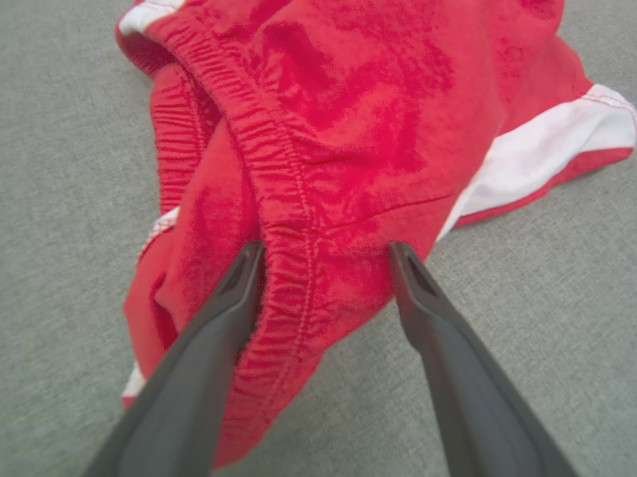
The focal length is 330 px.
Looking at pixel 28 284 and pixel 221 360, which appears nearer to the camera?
pixel 221 360

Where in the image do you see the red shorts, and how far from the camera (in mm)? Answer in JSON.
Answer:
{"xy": [346, 118], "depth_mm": 110}

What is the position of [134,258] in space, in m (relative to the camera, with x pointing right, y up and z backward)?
(-0.071, -0.008, -0.128)

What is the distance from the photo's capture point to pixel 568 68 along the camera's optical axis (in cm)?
14.8

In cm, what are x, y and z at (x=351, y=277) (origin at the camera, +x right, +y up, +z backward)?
(1.1, -1.3, -10.5)

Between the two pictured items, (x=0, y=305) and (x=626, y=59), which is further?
(x=626, y=59)

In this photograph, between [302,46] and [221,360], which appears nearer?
[221,360]

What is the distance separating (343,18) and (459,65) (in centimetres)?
4.5

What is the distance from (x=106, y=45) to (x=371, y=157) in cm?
16.4

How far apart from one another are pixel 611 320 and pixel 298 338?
0.458 feet

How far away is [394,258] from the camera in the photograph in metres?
0.10

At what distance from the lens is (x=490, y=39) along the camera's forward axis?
12.5 centimetres

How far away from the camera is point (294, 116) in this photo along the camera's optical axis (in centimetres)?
11.0

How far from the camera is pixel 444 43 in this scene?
112 millimetres

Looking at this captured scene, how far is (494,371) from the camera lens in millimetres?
62

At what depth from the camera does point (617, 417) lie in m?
0.12

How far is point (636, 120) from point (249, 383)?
7.99 inches

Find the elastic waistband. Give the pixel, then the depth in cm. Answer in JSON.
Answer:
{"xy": [285, 219], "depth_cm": 10.1}

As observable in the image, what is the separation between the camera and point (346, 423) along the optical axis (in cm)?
11.4
